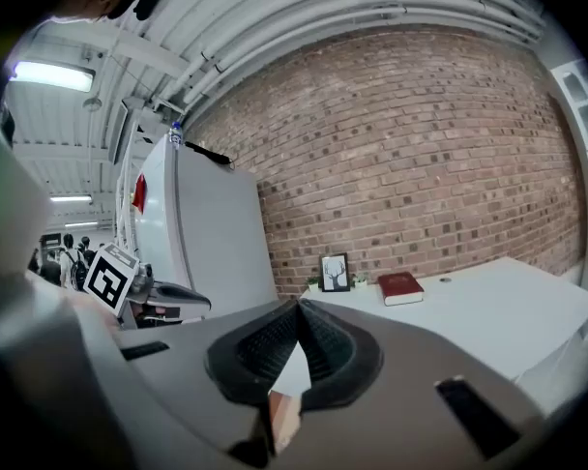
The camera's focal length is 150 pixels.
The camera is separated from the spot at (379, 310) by 48.7 cm.
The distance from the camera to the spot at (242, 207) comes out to 72.5 cm.
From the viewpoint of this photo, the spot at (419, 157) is 54.1 cm away.
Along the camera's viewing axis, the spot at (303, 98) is 73.6 cm out.
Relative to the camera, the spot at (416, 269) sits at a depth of 61.4 cm.
